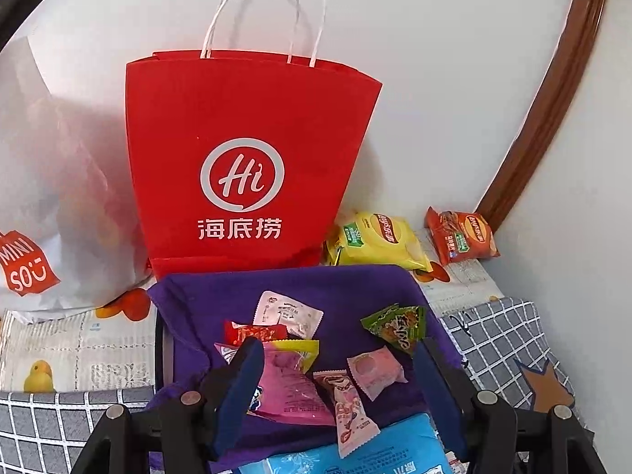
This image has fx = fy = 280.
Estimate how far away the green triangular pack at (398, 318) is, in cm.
34.1
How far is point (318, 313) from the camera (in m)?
0.346
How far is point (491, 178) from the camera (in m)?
0.564
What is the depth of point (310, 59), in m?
0.260
